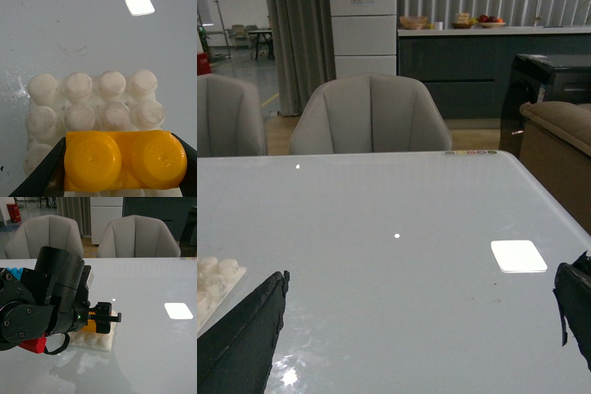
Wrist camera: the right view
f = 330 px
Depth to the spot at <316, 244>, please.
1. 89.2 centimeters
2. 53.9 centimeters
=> 2.
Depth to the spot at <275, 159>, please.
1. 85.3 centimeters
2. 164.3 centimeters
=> 1.
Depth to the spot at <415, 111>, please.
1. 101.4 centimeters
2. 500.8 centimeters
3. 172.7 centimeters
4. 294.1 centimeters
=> 1.
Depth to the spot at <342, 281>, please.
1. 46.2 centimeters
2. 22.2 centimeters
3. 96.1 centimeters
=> 1.
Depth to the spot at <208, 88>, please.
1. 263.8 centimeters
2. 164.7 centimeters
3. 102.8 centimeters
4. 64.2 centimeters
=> 3.
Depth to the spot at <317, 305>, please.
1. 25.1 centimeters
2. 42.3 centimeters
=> 2.
